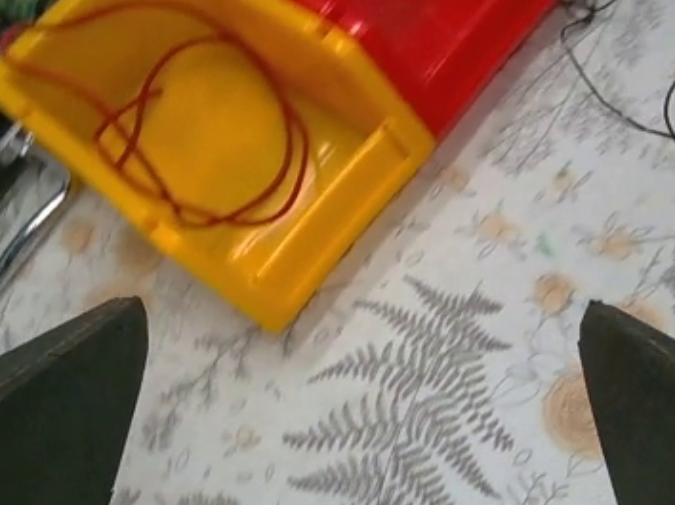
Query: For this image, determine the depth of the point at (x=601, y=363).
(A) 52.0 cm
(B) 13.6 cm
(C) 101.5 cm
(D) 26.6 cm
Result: (B) 13.6 cm
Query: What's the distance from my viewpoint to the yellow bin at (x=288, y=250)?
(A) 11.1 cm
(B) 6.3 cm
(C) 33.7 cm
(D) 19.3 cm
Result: (C) 33.7 cm
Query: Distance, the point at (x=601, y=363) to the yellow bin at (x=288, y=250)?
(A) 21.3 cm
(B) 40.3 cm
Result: (A) 21.3 cm
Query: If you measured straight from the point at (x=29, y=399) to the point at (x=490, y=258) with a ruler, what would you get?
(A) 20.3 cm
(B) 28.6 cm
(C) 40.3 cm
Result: (B) 28.6 cm
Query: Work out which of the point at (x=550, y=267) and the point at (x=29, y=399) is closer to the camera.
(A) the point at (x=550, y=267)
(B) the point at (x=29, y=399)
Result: (B) the point at (x=29, y=399)
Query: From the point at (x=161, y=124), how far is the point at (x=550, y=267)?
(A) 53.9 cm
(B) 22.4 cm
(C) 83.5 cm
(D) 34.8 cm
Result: (B) 22.4 cm
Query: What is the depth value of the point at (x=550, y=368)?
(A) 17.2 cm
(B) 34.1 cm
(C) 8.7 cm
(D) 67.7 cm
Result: (B) 34.1 cm
